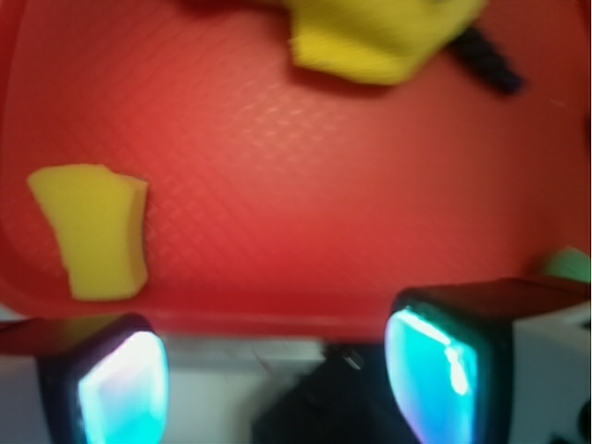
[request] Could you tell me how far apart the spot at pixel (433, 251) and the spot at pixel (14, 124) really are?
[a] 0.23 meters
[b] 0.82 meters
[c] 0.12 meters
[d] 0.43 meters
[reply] [a] 0.23 meters
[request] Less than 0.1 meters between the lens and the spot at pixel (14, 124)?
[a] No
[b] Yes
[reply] [a] No
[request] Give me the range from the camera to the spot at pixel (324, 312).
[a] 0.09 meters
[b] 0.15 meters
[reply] [b] 0.15 meters
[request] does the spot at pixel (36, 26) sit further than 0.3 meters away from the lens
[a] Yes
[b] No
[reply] [b] No
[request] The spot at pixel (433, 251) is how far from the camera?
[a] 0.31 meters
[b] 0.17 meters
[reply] [b] 0.17 meters
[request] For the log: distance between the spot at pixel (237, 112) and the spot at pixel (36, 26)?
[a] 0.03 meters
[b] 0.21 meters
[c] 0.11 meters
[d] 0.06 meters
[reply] [c] 0.11 meters
